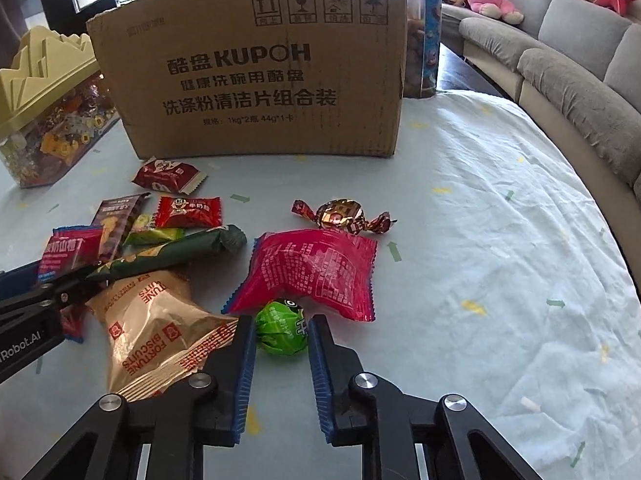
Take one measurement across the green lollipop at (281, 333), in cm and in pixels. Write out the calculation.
Actual size: about 2.4 cm
Edge pixels: (278, 299), (284, 355)
Size in pixels = sqrt((284 - 278)^2 + (355 - 299)^2) = 56 px
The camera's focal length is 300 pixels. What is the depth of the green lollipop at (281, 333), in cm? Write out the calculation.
Depth = focal length * actual size / size in pixels = 300 * 2.4 / 56 = 12.9 cm
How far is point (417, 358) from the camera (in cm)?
12.2
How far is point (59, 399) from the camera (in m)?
0.119
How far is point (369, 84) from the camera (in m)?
0.172
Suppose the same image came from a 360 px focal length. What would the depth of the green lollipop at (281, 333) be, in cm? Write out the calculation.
Depth = focal length * actual size / size in pixels = 360 * 2.4 / 56 = 15.4 cm
